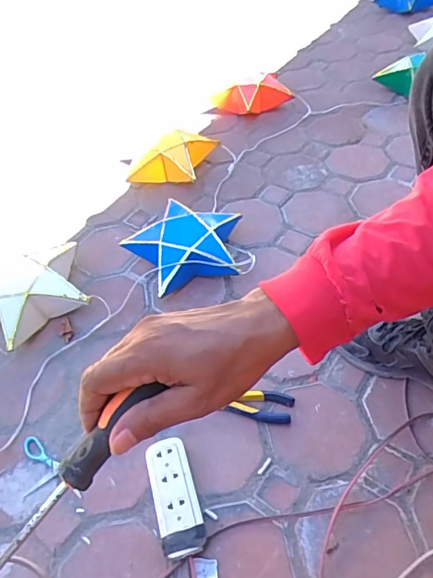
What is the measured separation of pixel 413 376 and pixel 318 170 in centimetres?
61.2

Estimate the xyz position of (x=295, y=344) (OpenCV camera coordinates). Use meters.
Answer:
(0.054, 0.037, 0.303)

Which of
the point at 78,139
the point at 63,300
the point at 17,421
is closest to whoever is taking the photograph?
the point at 17,421

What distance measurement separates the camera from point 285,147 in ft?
4.030

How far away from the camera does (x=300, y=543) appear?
59.5 cm

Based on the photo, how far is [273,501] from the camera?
2.097 ft

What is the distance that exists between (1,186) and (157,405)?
3.619ft

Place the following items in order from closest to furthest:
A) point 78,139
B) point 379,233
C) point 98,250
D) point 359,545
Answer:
point 379,233
point 359,545
point 98,250
point 78,139

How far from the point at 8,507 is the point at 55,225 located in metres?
0.957

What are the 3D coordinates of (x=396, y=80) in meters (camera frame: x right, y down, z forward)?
(0.532, -0.619, 1.324)

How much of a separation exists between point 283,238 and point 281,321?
2.325ft

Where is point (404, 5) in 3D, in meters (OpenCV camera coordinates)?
(0.733, -1.106, 1.745)

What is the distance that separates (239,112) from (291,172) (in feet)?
1.021

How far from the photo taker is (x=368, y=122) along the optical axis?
4.186 feet

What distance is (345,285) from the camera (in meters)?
0.293

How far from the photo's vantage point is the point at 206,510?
0.628 metres

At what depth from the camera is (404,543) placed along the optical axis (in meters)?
0.585

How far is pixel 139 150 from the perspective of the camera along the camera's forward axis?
64.10 inches

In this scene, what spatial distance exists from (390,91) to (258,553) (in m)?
1.322

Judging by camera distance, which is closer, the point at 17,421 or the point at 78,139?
the point at 17,421

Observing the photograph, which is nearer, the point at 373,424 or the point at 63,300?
the point at 373,424

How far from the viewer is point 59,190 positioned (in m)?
1.321
